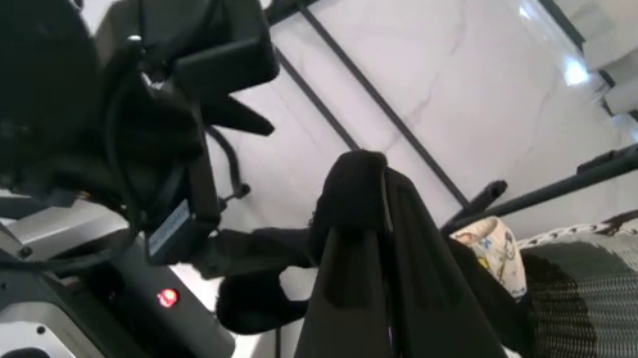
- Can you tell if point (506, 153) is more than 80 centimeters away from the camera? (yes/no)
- yes
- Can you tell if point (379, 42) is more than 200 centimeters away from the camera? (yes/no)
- no
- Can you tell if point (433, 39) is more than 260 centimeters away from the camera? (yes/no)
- no
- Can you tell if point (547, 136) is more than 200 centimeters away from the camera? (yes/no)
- no
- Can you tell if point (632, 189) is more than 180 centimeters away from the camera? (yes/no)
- no
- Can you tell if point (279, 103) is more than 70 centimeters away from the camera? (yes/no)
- yes
